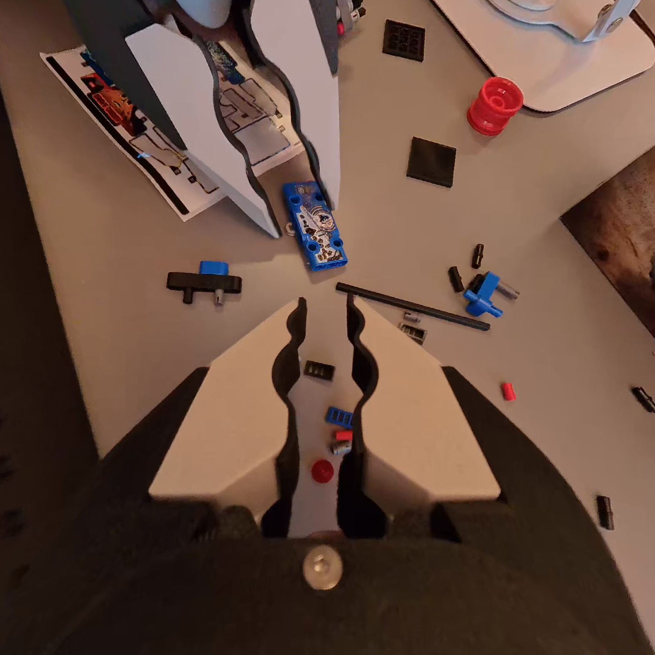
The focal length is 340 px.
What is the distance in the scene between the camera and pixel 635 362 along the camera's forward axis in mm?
214

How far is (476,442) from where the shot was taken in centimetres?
7.3

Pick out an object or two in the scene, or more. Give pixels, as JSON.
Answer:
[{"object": "instruction sheet", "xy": [150, 134]}]

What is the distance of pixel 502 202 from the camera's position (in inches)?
9.26

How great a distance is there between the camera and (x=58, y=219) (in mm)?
188

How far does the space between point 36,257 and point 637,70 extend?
46.3cm

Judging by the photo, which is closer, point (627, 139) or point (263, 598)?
point (263, 598)

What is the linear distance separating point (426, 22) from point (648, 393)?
31.5 cm

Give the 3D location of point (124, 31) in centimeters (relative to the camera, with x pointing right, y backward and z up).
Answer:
(-7.6, -12.7, 11.0)

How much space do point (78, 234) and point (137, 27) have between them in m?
0.108

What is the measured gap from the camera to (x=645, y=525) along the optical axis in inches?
7.29

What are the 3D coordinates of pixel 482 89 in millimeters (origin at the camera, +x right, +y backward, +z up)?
(105, -234, 162)

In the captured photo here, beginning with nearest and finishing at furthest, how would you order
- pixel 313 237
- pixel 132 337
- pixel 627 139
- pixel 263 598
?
pixel 263 598
pixel 132 337
pixel 313 237
pixel 627 139

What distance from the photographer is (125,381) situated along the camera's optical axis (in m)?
0.169

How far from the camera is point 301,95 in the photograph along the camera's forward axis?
0.503ft

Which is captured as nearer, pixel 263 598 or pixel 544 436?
pixel 263 598

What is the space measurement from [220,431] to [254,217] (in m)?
0.142

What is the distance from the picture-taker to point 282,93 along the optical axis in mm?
234
